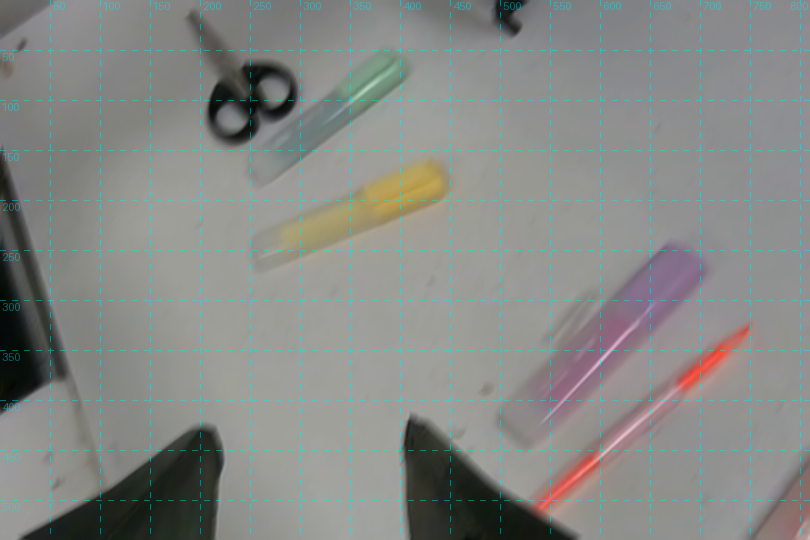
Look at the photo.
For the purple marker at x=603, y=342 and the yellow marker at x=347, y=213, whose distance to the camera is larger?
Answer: yellow marker
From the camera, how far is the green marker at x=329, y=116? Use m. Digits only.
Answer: 0.458
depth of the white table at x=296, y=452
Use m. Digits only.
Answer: 0.377
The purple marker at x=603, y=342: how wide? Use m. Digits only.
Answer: 0.024
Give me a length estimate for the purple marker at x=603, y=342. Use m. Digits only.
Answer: 0.121
